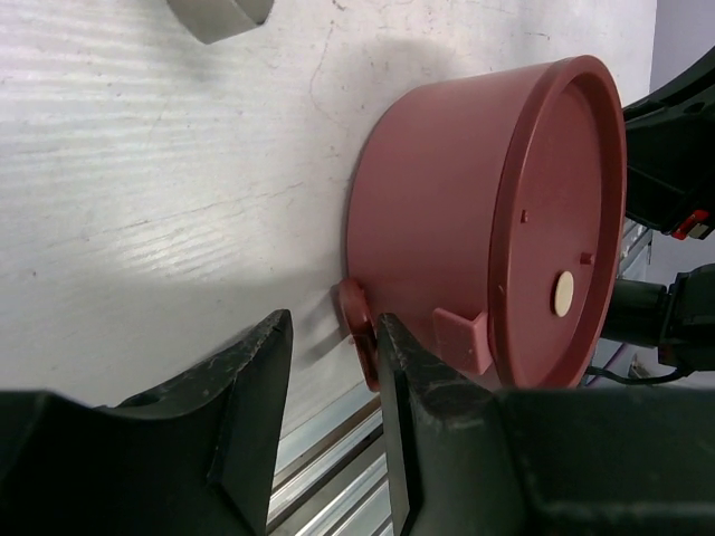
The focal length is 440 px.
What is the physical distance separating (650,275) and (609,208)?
1.791ft

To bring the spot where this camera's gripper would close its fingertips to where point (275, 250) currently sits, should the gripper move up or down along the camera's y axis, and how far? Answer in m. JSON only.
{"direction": "up", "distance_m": 0.024}

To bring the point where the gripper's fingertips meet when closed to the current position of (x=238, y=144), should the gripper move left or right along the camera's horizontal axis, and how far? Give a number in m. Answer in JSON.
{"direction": "left", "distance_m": 0.030}

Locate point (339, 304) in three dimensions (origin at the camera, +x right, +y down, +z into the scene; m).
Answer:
(-0.004, 0.013, 0.185)

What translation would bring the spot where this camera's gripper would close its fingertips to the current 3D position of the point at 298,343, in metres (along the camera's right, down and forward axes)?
(-0.014, 0.011, 0.022)

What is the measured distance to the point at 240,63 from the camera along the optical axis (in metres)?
0.14

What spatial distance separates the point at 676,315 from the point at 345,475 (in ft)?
1.09

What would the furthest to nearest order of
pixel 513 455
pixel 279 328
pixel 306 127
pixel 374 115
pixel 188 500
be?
pixel 374 115 → pixel 306 127 → pixel 279 328 → pixel 188 500 → pixel 513 455

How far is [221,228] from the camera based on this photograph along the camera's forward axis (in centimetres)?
14.0

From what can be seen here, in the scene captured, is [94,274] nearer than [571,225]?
Yes

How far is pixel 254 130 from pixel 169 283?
0.06m

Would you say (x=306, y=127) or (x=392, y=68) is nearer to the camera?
(x=306, y=127)

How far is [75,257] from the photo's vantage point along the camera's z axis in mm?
111

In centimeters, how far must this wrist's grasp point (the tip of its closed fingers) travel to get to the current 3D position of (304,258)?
3.1

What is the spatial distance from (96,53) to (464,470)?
12.3 centimetres

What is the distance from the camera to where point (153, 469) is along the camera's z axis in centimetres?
5.4

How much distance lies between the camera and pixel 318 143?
0.542 feet

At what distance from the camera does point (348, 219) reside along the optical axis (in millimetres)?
178

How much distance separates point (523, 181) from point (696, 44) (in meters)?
0.59

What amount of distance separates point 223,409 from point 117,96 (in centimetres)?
8.8

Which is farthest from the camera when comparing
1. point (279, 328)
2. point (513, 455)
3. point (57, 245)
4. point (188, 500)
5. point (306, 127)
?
point (306, 127)

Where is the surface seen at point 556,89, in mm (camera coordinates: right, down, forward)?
(69, -60, 144)

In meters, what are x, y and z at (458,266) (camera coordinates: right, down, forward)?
(0.035, -0.002, 0.142)

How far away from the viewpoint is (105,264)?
11.7cm

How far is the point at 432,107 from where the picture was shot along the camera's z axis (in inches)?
6.61

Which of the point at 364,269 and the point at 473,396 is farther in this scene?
the point at 364,269

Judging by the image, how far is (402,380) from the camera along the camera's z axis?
8.8 cm
